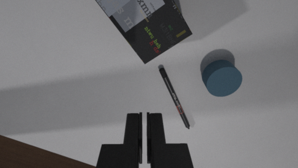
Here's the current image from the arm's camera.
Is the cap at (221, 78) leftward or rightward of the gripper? Confirmed: right.
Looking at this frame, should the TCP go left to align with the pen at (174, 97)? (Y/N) N
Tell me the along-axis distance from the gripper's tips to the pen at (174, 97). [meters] Roughly 0.104 meters ahead of the tips.
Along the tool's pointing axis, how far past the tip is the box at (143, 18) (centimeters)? Something like 6.5 centimeters.
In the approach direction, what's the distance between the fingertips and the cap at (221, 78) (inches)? 3.5 inches along the approach axis.
